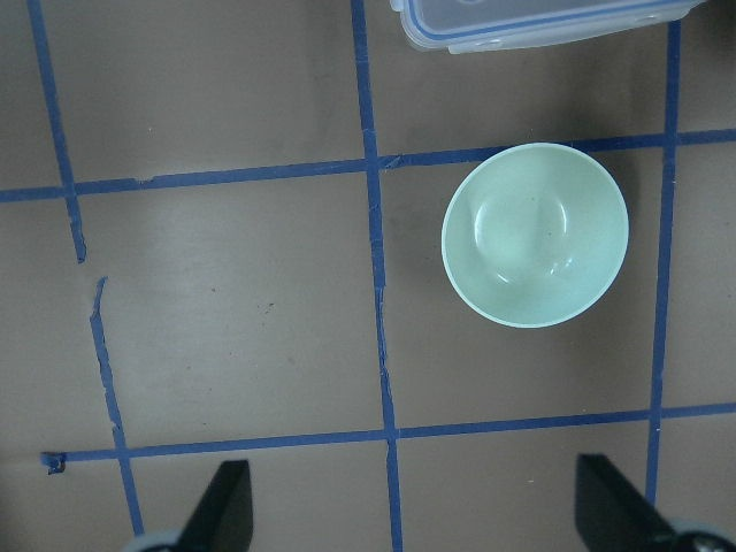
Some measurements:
the green bowl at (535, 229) ahead of fingertips along the gripper's axis:
28.8 centimetres
the green bowl horizontal side vs hand:
right
Image-frame vertical shift to point the gripper at the green bowl:
up
